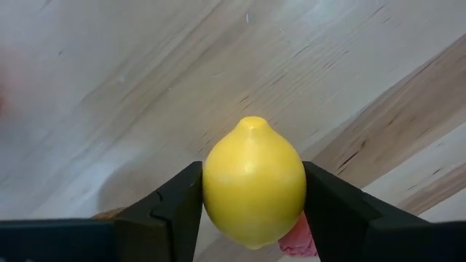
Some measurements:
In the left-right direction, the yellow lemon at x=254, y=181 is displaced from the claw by 3mm to the left.
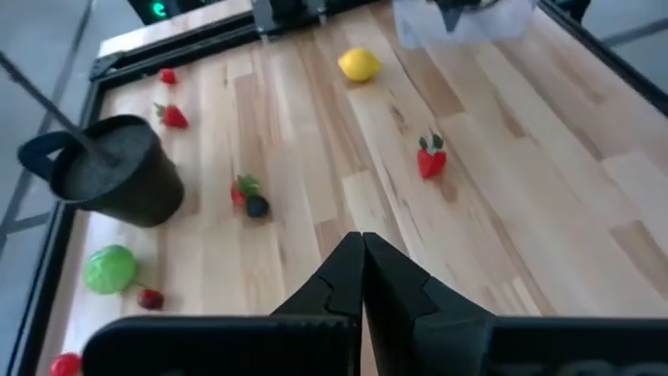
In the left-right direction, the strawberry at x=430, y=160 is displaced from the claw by 89mm to the right.
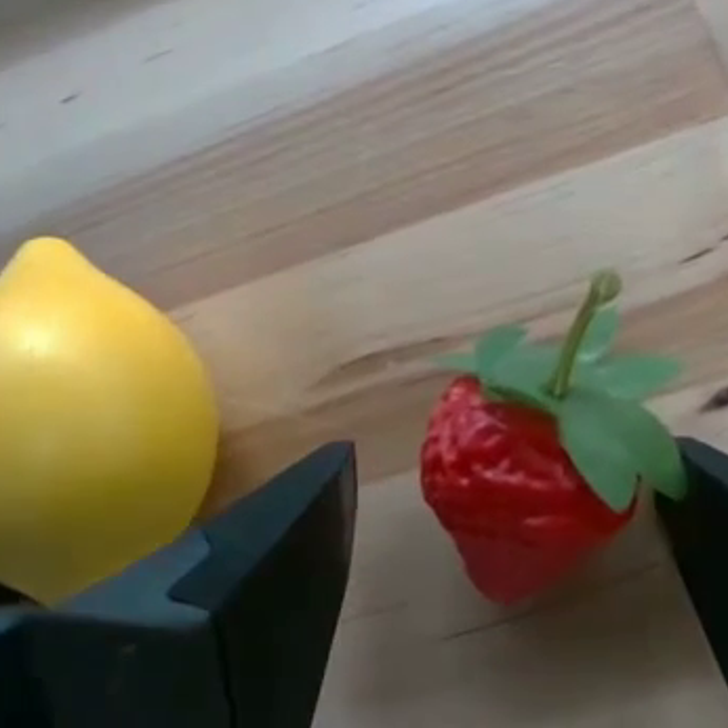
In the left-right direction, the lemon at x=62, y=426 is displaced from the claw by 65mm to the left.
